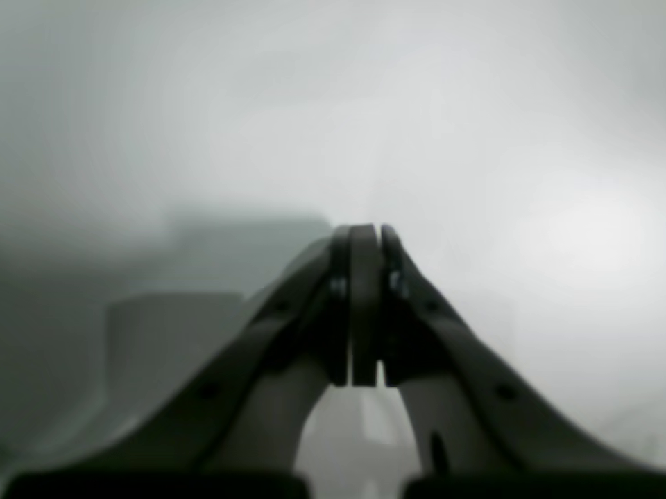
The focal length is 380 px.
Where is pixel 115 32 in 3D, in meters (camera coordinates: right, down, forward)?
(-0.070, -0.070, 0.127)

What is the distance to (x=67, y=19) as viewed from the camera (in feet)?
0.420

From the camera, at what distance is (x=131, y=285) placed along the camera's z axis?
14.1 cm

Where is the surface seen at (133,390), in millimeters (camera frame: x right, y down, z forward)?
(-75, 53, 147)

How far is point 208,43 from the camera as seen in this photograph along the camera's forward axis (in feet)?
0.412

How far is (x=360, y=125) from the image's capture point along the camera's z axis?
0.413ft

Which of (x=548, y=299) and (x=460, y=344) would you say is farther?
(x=548, y=299)

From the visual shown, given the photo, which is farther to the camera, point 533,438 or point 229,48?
point 229,48

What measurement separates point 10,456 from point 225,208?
0.133 m

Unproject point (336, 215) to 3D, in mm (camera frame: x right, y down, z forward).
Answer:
(2, -12, 130)

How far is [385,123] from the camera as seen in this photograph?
12.5 cm

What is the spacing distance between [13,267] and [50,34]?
81 mm

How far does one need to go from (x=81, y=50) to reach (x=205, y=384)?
0.408 ft

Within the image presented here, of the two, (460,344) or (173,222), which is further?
(173,222)

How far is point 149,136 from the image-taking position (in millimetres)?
131

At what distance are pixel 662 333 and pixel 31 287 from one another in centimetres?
22.8

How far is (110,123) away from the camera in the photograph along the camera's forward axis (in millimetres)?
131

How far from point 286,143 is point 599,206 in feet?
0.362

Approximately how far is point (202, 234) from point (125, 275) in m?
0.033

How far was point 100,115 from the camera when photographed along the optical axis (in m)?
0.131

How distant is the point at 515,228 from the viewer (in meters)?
0.127
